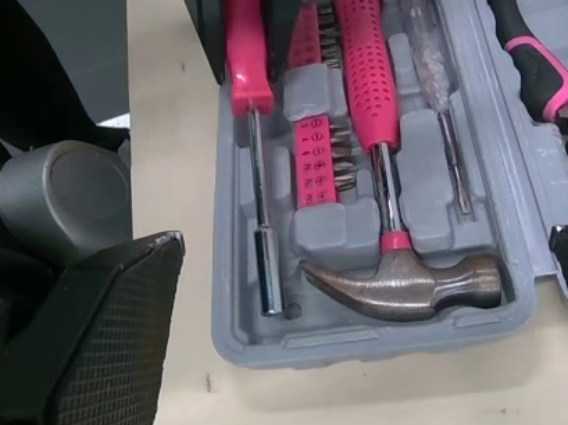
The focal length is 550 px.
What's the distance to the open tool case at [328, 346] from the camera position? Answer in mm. around 194 millimeters
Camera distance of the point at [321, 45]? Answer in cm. around 26.7 centimeters
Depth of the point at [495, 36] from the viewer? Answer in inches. around 9.4 inches
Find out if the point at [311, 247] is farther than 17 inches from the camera no
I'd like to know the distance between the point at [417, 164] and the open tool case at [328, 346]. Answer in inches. around 3.2 inches
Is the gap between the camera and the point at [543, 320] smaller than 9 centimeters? no
